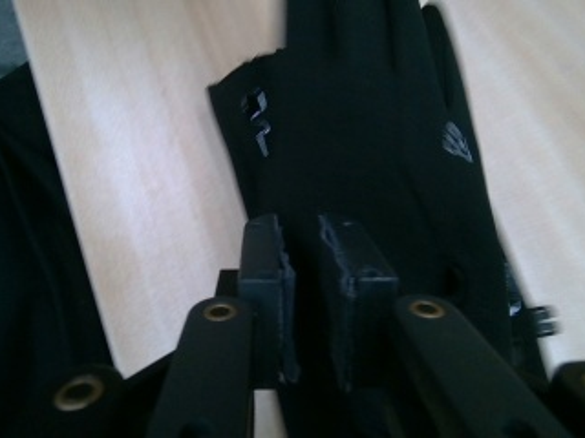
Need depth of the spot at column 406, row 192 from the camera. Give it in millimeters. ~153 mm
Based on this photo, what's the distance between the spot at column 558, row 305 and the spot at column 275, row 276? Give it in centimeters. ~15.0 cm
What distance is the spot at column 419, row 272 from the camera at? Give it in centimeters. ~13.4 cm
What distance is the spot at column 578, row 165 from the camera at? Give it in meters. ~0.185 m
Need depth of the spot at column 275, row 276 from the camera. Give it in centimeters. ~7.6 cm
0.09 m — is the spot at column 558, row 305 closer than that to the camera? No
